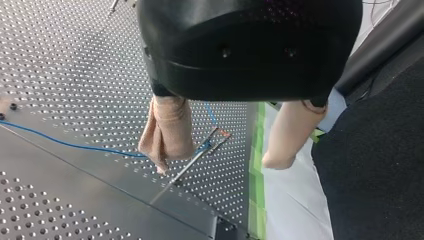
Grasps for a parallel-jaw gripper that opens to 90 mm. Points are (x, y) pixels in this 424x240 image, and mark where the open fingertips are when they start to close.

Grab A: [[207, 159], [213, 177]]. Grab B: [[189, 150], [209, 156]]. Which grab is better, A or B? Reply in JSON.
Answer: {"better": "B", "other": "misses"}

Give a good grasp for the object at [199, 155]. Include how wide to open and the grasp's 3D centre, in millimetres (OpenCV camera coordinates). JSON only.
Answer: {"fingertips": [[196, 143], [201, 160]], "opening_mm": 39, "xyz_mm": [-30, 41, 563]}

